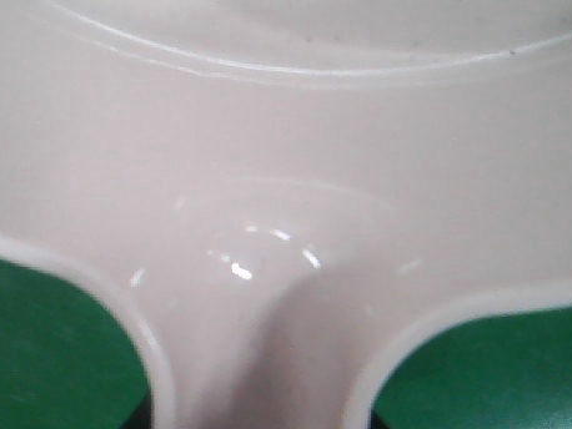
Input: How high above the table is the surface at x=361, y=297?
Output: 2.7 cm
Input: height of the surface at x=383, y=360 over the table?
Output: 2.1 cm
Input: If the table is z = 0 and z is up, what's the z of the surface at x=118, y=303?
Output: 1.8 cm
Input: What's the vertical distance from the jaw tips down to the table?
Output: 5.7 cm
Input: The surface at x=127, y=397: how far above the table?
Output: 0.0 cm
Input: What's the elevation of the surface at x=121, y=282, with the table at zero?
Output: 1.6 cm
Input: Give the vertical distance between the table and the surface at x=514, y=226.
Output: 1.8 cm
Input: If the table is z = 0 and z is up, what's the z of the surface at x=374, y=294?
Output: 2.2 cm
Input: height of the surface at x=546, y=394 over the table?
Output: 0.0 cm
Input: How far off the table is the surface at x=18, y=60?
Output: 1.7 cm
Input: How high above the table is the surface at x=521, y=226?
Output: 1.9 cm
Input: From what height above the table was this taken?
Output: 13.6 cm
